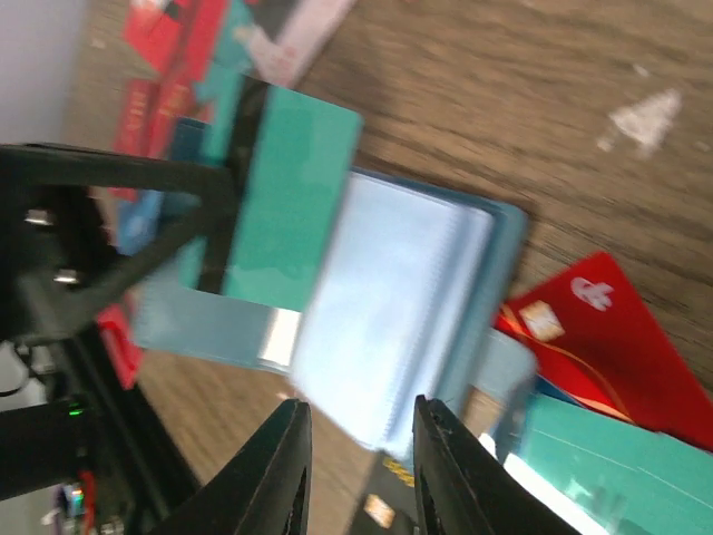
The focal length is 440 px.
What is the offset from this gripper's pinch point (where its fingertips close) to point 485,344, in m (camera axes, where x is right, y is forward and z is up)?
(0.043, 0.054, 0.008)

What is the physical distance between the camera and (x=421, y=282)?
6.03 inches

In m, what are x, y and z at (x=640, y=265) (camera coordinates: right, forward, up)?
(0.082, 0.124, 0.000)

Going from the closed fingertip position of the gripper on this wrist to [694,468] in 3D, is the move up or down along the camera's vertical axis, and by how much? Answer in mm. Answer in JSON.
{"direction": "down", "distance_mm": 18}

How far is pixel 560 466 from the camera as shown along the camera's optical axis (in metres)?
0.13

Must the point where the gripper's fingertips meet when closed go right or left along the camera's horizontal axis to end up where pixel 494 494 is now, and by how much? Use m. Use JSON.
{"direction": "right", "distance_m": 0.017}

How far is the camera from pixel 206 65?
27.4cm

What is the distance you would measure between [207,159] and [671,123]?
5.91 inches

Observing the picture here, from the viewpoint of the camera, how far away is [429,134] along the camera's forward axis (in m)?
0.17

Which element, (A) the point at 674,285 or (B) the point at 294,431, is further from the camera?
(A) the point at 674,285

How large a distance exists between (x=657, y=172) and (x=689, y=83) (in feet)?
0.08

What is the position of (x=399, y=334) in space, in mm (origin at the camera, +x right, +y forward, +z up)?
(16, 157, -24)

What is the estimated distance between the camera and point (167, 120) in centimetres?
30.2

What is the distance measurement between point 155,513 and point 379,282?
0.25 m

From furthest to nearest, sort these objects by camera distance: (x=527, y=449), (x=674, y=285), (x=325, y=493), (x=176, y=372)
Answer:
1. (x=176, y=372)
2. (x=325, y=493)
3. (x=527, y=449)
4. (x=674, y=285)

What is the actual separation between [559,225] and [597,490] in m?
0.08

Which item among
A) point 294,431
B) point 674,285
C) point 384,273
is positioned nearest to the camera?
point 294,431

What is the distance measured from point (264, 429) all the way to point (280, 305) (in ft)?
0.36

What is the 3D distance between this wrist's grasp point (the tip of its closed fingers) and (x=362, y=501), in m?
0.11

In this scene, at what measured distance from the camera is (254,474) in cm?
6.2

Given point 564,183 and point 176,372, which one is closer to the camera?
point 564,183

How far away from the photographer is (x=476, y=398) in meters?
0.15

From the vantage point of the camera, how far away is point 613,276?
0.13m

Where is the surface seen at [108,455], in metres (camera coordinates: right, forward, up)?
(-0.182, 0.318, -0.139)

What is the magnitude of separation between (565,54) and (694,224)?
0.07 meters

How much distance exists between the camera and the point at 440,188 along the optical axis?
162 millimetres

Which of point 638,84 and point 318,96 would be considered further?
point 318,96
